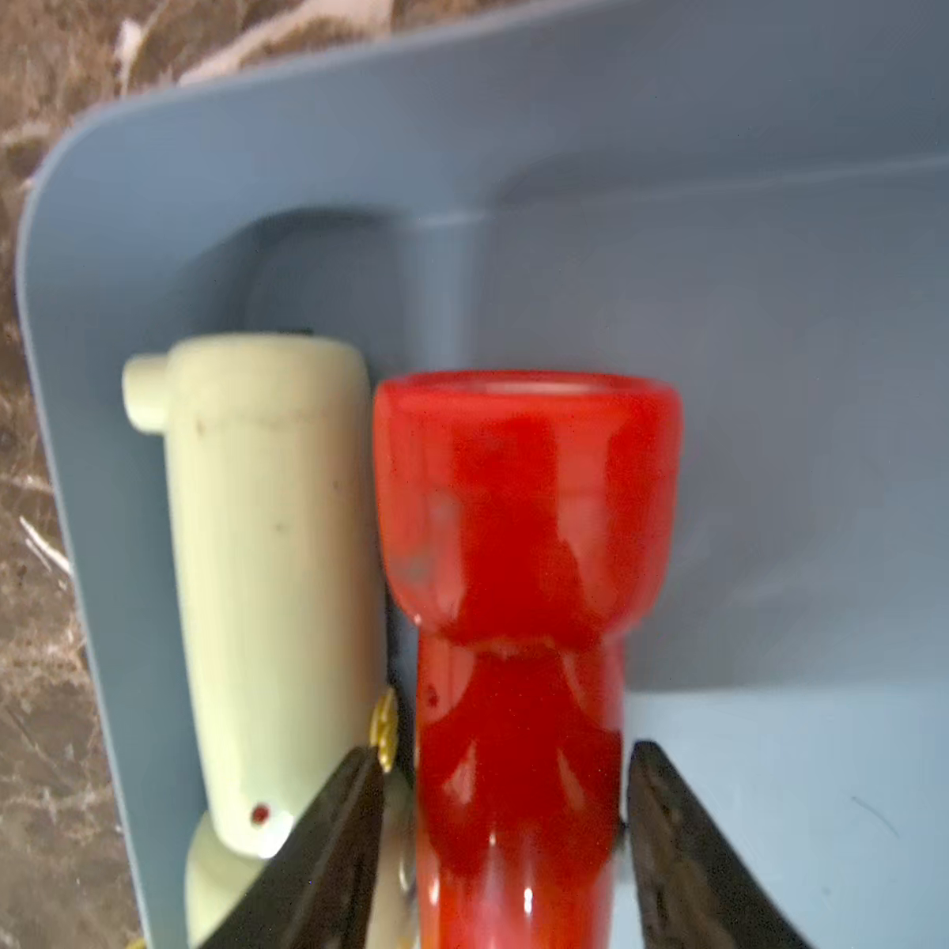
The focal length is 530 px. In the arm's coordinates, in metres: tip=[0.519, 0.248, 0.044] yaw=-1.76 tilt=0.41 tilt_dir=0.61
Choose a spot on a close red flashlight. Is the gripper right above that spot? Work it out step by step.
Close red flashlight: pixel (528, 466)
Going straight down, the gripper lands at: (505, 775)
Error right in the picture ≈ 0.009 m
Error up in the picture ≈ 0.056 m
Picture right, in the arm's axes = (cos(yaw), sin(yaw)) = (cos(-1.76), sin(-1.76)) = (-0.188, -0.982)
Picture up, in the arm's axes = (-sin(yaw), cos(yaw)) = (0.982, -0.188)
Move = error right * picture right + error up * picture up = 0.009 * (-0.188, -0.982) + 0.056 * (0.982, -0.188) = (0.053, -0.019) m
Goal = tip + move = (0.519, 0.248) + (0.053, -0.019) = (0.572, 0.229) m
Distance to move = sqrt(0.053^2 + (-0.019)^2) = 0.056 m
Lined up (within 0.02 m)? 0.056 >= 0.02, so no
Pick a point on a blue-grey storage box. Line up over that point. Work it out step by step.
Blue-grey storage box: pixel (892, 219)
Going straight down, the gripper lands at: (505, 775)
Error right in the picture ≈ 0.056 m
Error up in the picture ≈ 0.088 m
Picture right, in the arm's axes = (cos(yaw), sin(yaw)) = (cos(-1.76), sin(-1.76)) = (-0.188, -0.982)
Picture up, in the arm's axes = (-sin(yaw), cos(yaw)) = (0.982, -0.188)
Move = error right * picture right + error up * picture up = 0.056 * (-0.188, -0.982) + 0.088 * (0.982, -0.188) = (0.076, -0.072) m
Goal = tip + move = (0.519, 0.248) + (0.076, -0.072) = (0.595, 0.176) m
Distance to move = sqrt(0.076^2 + (-0.072)^2) = 0.105 m
Already lined up (within 0.02 m)? 0.105 >= 0.02, so no
